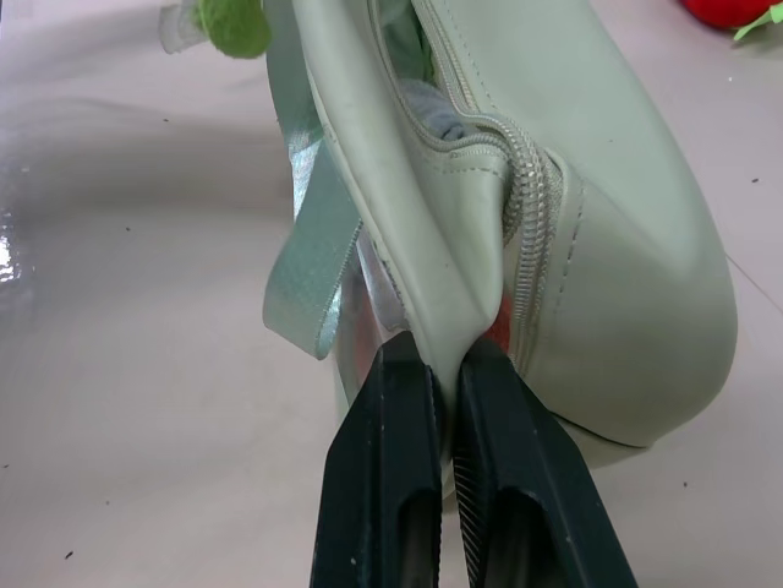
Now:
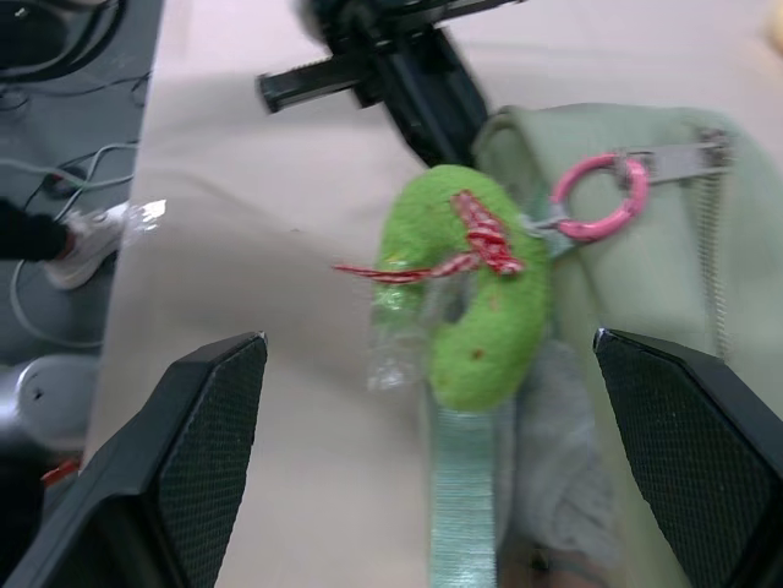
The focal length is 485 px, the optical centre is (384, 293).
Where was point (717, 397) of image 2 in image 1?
on the gripper
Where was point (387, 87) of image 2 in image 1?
out of view
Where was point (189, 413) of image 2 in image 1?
on the gripper
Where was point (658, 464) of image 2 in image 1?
on the gripper
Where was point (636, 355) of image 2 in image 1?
on the gripper
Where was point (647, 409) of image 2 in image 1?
on the gripper
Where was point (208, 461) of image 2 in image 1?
on the gripper
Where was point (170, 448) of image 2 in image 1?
on the gripper
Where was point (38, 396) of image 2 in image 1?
out of view
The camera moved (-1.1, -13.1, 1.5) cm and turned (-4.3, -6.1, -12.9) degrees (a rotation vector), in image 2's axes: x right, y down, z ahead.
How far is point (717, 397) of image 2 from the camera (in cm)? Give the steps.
Match in image 1: it moves with the camera, so can't triangulate
Depth by eye ~ 6.7 cm
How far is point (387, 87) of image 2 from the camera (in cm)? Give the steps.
Match in image 1: out of view, so can't triangulate
Depth by eye ~ 19.1 cm
